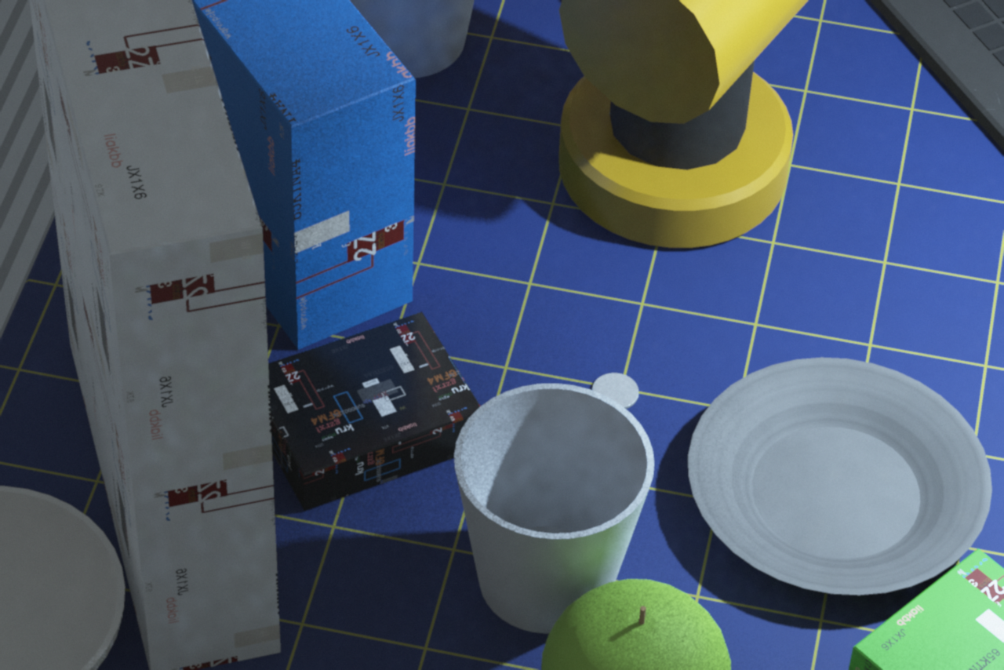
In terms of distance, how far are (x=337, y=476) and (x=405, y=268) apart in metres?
0.127

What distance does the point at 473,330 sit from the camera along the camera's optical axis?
145.3 cm

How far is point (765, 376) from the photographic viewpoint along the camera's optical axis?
1416 mm

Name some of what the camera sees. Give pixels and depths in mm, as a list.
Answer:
- box [365,409]: 1381 mm

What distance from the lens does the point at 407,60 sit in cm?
155.8

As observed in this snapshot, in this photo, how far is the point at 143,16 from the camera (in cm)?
118.9

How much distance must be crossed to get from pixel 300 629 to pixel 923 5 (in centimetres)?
52.5

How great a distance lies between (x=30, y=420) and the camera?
140.6cm

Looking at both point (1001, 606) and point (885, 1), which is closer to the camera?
point (1001, 606)

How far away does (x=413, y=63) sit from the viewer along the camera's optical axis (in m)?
1.560

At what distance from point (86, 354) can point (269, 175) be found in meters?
0.124

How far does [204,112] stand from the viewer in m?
1.153

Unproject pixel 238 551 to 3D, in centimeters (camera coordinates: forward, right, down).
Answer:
(125.8, -11.3, 9.3)

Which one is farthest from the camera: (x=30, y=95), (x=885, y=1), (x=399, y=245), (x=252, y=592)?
(x=30, y=95)

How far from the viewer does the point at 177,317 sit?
1.138 metres

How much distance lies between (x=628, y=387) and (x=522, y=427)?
0.116m

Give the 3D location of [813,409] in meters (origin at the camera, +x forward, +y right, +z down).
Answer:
(1.415, 0.150, 0.036)

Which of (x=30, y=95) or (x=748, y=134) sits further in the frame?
(x=30, y=95)
